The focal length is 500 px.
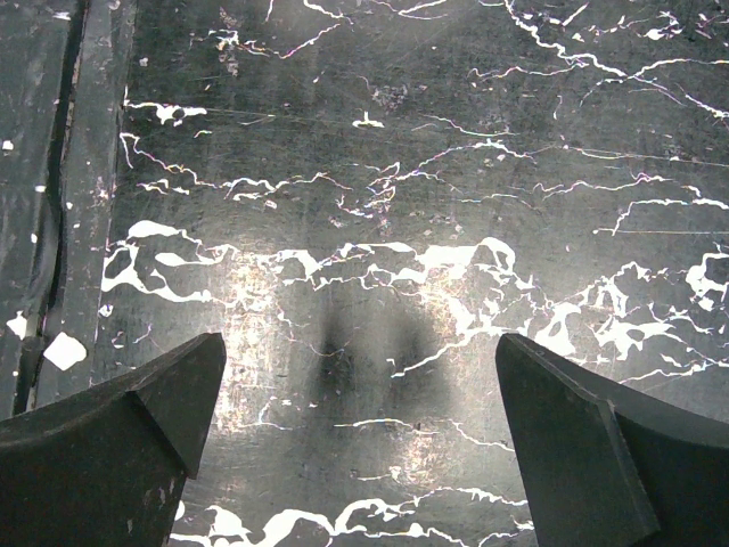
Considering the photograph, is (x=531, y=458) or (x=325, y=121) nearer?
(x=531, y=458)

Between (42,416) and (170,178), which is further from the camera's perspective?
(170,178)

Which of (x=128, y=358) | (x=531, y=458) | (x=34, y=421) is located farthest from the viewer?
(x=128, y=358)

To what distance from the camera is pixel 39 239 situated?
266 mm

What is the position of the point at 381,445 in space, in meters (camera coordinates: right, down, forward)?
(0.009, 0.089, 0.255)

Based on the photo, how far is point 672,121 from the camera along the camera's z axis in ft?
0.870

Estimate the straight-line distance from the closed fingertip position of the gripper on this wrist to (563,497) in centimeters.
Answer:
7.0

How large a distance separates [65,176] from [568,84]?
280 millimetres

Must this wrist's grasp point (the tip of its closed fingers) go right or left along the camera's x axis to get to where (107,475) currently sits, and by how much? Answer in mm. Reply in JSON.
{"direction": "left", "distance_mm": 42}

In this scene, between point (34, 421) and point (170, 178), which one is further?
point (170, 178)

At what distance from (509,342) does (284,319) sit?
0.147 meters

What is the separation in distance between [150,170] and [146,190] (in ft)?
0.037

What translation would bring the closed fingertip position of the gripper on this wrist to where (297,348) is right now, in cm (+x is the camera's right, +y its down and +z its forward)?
(-3.3, 1.8, 10.9)

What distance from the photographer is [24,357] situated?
26.2 cm

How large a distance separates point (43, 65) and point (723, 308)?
0.391m

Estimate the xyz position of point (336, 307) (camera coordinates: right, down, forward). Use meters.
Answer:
(-0.015, 0.018, 0.259)

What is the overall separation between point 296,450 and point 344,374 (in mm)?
46

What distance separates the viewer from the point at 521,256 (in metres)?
0.261

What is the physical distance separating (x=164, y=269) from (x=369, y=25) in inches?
6.73

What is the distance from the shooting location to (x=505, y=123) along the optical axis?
10.42 inches

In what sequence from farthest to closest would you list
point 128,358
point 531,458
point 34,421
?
point 128,358, point 531,458, point 34,421

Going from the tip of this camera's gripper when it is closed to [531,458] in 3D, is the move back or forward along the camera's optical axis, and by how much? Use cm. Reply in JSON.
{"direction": "back", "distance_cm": 3.1}

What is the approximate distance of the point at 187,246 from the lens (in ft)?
0.855

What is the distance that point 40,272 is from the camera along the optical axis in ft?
0.872

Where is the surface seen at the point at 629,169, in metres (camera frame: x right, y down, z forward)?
(0.142, -0.056, 0.263)

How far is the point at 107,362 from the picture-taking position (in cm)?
25.7

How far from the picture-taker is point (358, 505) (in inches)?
9.96
